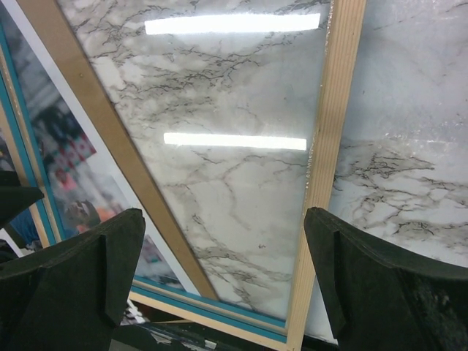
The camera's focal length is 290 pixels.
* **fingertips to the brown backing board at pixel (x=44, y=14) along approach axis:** 19 cm
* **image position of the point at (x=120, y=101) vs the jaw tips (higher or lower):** Higher
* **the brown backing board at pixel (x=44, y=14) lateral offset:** Left by 16 cm
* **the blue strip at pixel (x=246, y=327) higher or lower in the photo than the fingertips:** Lower
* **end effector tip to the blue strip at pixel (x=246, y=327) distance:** 21 cm
